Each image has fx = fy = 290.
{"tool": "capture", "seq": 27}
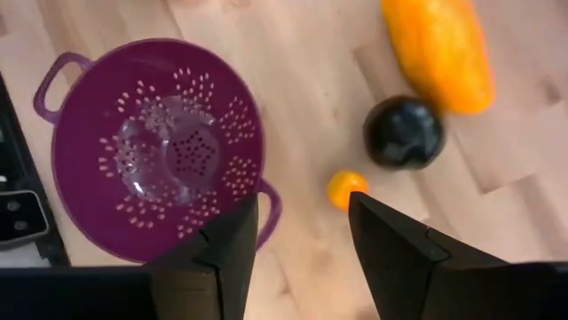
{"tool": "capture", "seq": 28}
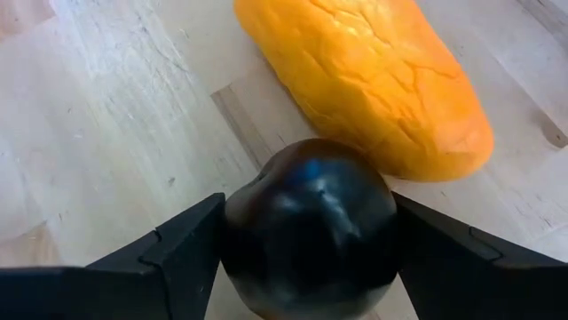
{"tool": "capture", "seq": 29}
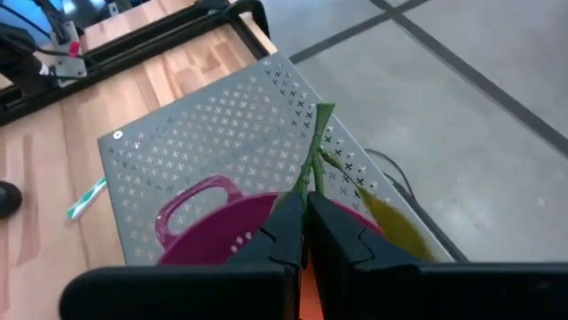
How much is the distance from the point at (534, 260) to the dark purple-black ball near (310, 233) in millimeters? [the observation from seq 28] about 48 mm
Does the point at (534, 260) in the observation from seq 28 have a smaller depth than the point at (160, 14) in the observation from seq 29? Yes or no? yes
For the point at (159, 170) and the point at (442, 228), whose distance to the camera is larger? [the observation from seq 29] the point at (442, 228)
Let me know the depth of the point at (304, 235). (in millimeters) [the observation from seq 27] about 247 mm
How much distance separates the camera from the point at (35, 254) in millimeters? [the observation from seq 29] about 387 mm
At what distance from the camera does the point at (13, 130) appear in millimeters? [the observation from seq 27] about 281 mm
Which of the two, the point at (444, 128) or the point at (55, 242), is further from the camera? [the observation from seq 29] the point at (444, 128)
